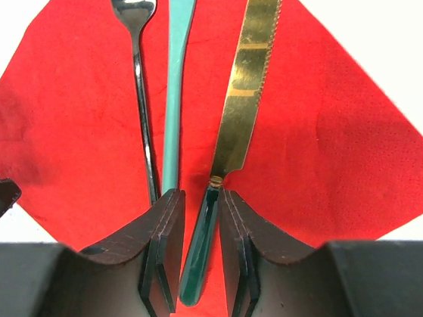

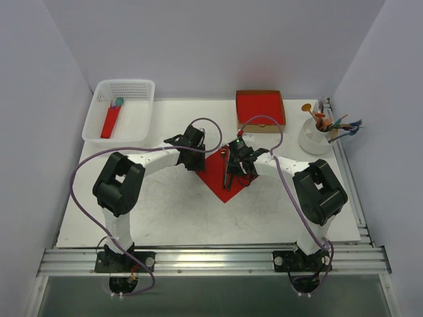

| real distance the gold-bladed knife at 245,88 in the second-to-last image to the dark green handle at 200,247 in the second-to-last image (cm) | 9.0 |
